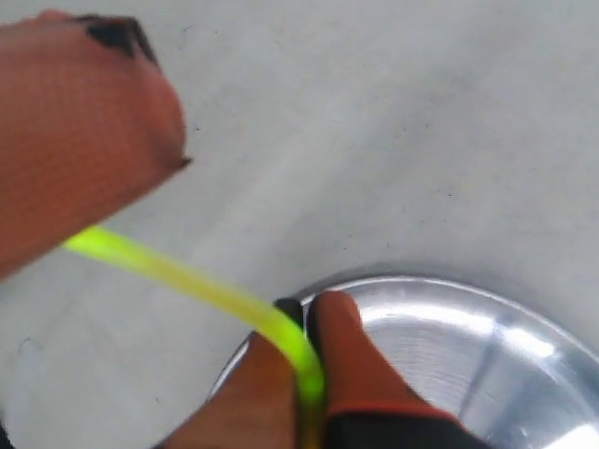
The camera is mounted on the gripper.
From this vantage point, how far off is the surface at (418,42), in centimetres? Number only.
33.1
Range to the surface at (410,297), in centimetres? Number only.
29.4
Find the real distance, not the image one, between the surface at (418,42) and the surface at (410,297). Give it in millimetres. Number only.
164
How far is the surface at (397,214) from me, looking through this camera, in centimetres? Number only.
31.4
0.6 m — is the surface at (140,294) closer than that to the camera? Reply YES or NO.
YES
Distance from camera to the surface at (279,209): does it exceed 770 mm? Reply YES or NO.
NO
